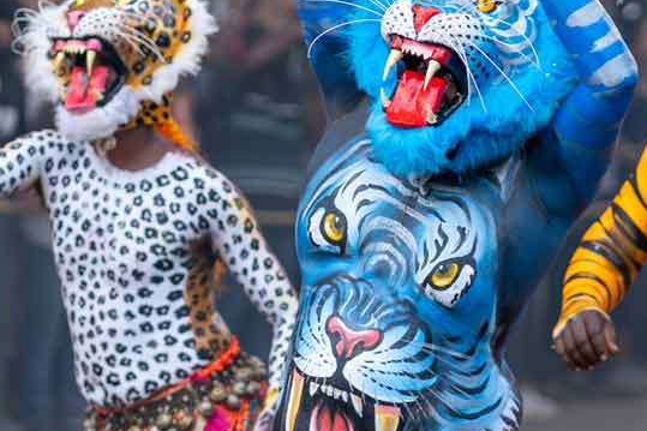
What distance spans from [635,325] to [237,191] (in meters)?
13.2

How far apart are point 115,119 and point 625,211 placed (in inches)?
52.0

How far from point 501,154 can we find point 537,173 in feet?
0.69

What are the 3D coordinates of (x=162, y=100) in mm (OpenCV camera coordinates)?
(-398, -286, 10527)

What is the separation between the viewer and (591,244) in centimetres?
964

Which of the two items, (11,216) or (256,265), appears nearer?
(256,265)

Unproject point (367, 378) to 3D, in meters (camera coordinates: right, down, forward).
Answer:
(0.08, 0.31, 8.01)

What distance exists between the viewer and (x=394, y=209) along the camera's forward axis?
26.6ft

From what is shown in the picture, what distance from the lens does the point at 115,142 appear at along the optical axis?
10435mm

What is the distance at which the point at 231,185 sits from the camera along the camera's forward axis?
10.5 m

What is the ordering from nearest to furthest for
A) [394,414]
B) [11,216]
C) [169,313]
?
1. [394,414]
2. [169,313]
3. [11,216]

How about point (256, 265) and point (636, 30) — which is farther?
point (636, 30)

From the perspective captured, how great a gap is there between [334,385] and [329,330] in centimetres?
12

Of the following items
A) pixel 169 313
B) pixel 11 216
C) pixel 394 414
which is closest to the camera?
pixel 394 414

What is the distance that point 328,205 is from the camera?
8222mm

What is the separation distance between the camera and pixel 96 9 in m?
10.4

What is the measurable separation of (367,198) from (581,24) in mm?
538

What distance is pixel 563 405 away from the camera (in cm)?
2279

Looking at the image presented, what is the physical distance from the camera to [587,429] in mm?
21865

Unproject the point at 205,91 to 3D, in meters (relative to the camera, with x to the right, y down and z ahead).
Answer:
(-0.56, -0.59, 20.30)

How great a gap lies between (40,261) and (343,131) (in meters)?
11.0

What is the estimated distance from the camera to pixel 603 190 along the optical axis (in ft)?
73.9
